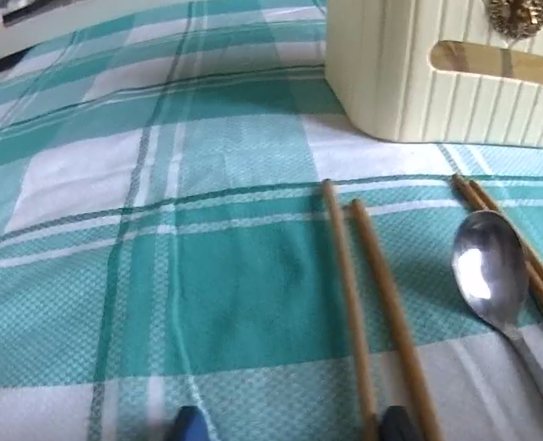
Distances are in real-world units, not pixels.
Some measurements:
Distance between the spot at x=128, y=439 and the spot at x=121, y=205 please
around 12.4 cm

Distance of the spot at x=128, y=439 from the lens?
around 11.1 cm

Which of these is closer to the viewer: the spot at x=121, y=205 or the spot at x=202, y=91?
the spot at x=121, y=205

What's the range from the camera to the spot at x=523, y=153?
around 23.3 cm

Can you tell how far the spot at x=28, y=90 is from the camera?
around 39.2 cm

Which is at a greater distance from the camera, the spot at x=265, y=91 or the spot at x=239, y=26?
the spot at x=239, y=26

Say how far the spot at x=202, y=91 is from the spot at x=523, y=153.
around 23.2 cm

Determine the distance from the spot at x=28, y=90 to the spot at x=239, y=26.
around 25.0 cm

